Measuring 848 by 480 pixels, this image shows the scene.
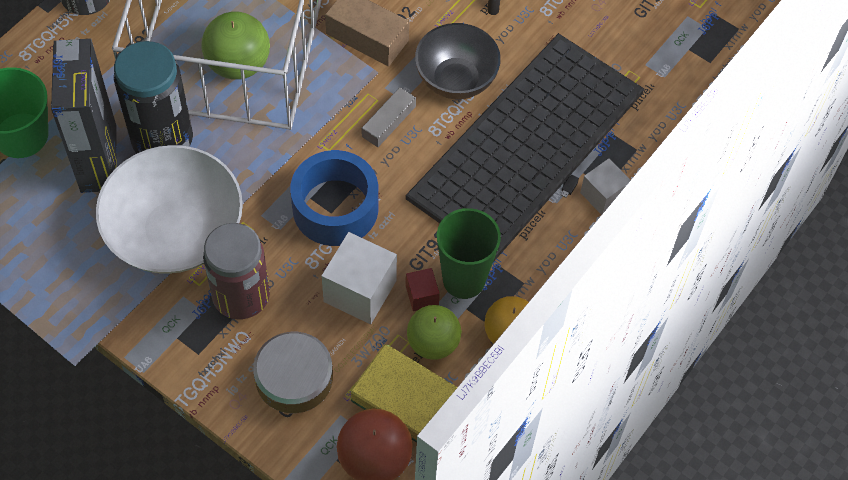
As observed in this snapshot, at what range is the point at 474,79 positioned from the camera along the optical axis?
182.1 cm

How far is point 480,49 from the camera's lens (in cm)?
182.3

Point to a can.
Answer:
[293, 372]

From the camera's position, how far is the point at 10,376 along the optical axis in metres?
2.412

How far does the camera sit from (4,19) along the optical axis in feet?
9.017

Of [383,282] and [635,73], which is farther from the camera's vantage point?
[635,73]

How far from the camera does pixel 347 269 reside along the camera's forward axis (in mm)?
1625

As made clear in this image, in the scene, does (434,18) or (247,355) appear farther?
(434,18)

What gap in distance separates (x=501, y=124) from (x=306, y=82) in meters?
0.245

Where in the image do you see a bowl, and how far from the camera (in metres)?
(457, 60), 1.834 metres

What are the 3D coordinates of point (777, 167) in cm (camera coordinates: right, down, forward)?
(43.2, -8.9, 181.9)

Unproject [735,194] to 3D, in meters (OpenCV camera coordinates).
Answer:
(0.344, -0.050, 1.644)

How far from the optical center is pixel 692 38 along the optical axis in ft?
6.115

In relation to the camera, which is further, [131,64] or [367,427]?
[131,64]

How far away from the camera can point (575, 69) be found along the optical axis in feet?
5.959

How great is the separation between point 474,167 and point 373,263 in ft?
0.649

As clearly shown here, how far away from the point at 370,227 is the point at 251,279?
18.7cm

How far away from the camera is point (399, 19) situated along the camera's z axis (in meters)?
1.815

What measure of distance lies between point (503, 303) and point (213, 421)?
339 millimetres
